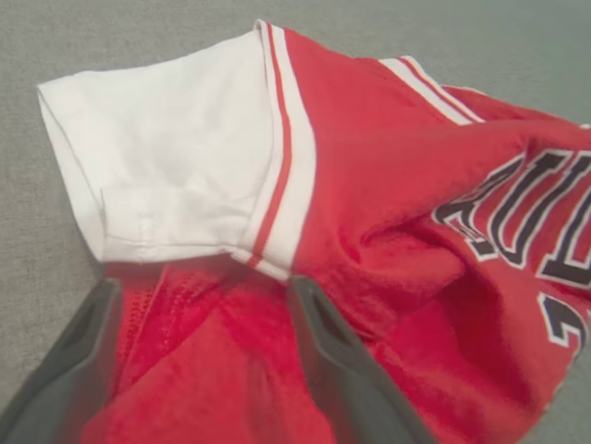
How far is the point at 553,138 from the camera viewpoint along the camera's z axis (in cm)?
18.5

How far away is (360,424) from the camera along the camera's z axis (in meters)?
0.068

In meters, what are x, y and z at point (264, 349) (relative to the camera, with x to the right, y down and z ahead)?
(-0.011, 0.046, 0.146)

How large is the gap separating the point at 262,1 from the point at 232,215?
228 millimetres

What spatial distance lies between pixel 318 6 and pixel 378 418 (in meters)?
0.327

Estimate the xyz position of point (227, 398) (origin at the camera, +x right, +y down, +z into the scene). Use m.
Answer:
(-0.022, 0.059, 0.133)

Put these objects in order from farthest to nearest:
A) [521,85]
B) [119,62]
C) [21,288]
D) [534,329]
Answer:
[521,85] → [119,62] → [534,329] → [21,288]

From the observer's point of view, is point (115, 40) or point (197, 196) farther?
point (115, 40)

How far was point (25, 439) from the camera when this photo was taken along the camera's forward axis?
0.054m

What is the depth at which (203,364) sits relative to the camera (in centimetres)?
13.5

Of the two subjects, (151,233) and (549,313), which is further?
(549,313)

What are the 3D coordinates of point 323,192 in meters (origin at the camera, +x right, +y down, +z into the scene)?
(0.009, -0.010, 0.154)

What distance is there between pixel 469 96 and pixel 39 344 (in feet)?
0.816

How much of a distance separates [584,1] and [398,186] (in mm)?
1193

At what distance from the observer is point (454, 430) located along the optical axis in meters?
0.151

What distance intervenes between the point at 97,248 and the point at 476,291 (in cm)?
13.6

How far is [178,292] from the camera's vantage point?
5.67 inches

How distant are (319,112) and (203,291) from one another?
0.320 ft

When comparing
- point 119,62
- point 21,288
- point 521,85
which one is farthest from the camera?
point 521,85

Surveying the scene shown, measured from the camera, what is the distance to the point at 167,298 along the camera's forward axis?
0.142 metres

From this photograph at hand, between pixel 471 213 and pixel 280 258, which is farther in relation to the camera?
pixel 471 213

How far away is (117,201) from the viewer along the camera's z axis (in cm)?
13.9

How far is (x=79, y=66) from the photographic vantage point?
0.205 meters
